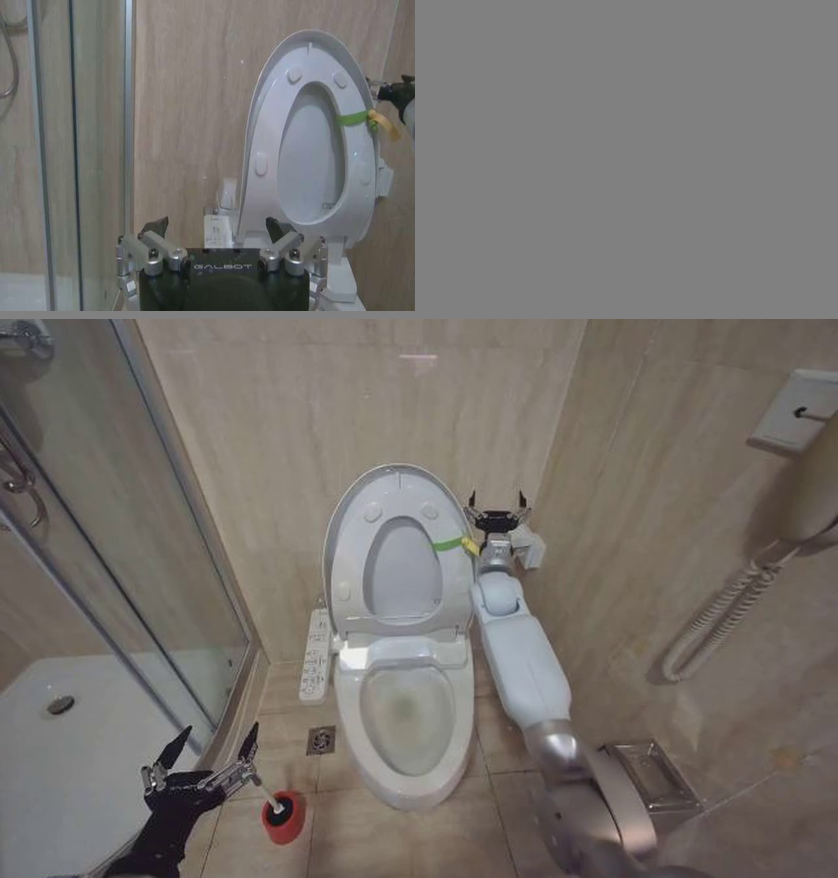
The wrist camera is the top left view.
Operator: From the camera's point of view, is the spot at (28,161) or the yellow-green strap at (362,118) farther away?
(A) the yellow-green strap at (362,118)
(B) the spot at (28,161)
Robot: (B) the spot at (28,161)
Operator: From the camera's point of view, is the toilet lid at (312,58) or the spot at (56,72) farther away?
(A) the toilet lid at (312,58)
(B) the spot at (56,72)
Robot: (A) the toilet lid at (312,58)
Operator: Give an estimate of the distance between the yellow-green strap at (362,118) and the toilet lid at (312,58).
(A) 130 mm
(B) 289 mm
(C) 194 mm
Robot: (C) 194 mm
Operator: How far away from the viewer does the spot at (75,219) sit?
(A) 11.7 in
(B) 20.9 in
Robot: (B) 20.9 in
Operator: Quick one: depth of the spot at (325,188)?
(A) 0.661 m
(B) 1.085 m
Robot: (A) 0.661 m
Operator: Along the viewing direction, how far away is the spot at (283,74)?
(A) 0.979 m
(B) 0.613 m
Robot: (B) 0.613 m
